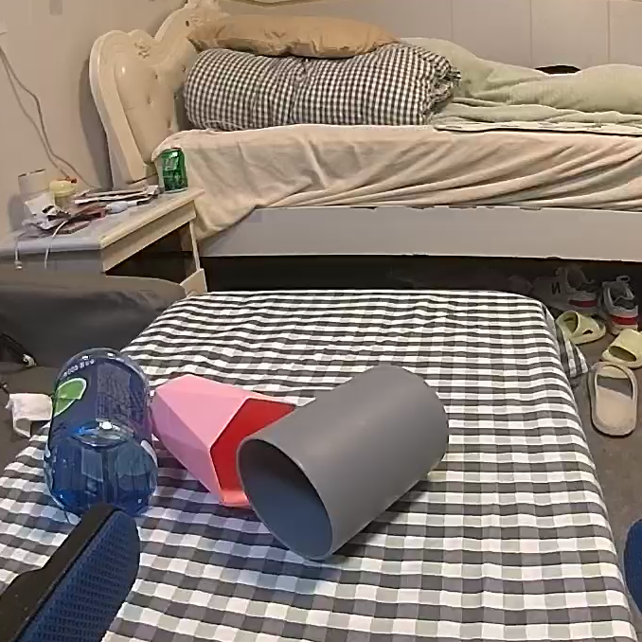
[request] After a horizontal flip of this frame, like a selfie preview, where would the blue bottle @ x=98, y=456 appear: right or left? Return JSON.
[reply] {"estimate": "right"}
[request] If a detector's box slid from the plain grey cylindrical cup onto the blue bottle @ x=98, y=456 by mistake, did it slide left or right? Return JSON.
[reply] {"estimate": "left"}
